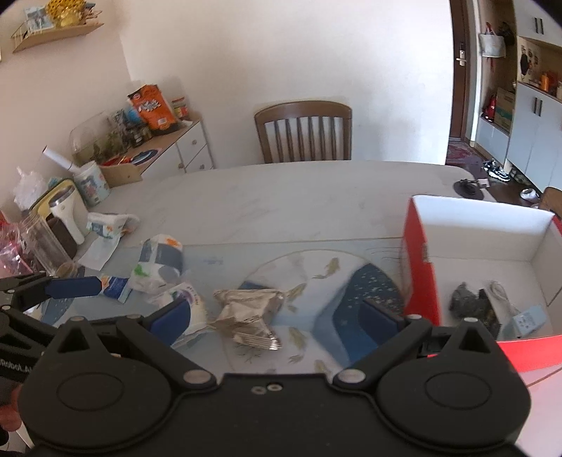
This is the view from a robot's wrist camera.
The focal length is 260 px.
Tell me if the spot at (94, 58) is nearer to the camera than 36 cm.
no
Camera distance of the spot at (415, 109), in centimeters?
104.6 cm
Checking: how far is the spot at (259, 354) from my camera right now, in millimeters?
302 mm
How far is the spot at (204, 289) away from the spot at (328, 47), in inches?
44.5 in
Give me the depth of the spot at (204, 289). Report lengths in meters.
0.395 m
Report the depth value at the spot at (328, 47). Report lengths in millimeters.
924 mm
